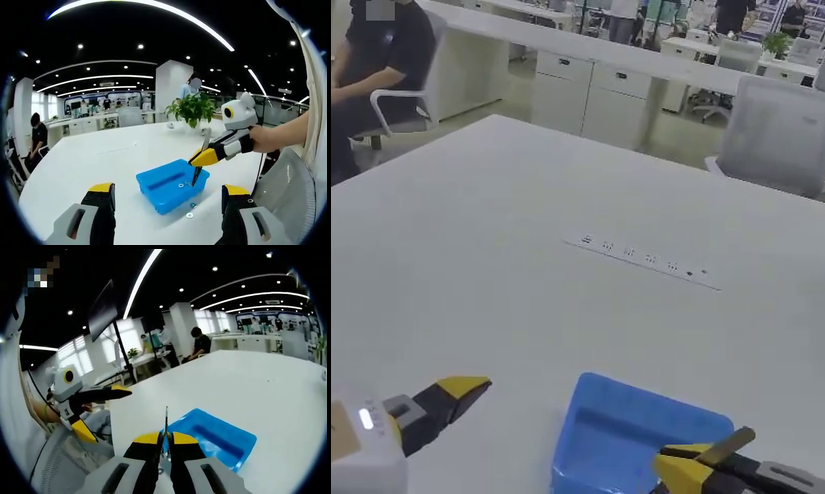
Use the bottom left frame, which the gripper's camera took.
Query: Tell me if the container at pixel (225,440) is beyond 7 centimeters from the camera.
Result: yes
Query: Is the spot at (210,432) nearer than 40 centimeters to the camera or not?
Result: yes
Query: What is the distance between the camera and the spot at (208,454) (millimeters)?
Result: Roughly 169 millimeters from the viewpoint.
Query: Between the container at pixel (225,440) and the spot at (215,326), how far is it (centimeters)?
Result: It's about 643.0 centimeters.
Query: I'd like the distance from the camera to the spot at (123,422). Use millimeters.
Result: Depth: 357 millimeters.
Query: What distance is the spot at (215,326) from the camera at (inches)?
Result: Depth: 199.6 inches.
